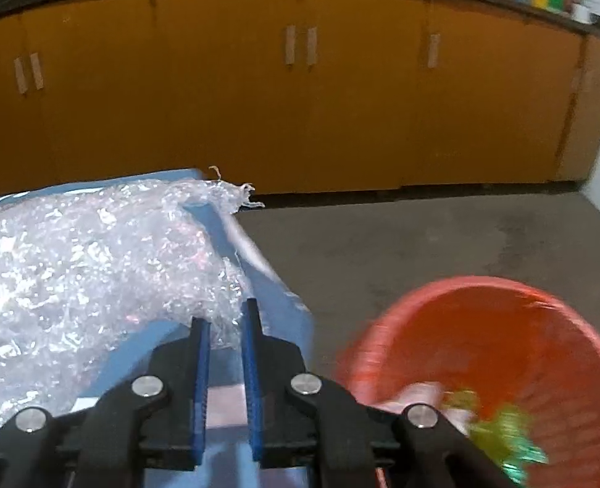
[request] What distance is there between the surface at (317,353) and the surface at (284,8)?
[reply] Somewhere around 33.7 inches.
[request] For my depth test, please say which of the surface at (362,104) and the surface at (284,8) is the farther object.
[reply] Farther: the surface at (362,104)
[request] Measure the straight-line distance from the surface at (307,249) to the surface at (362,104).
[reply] My estimate is 18.2 inches.
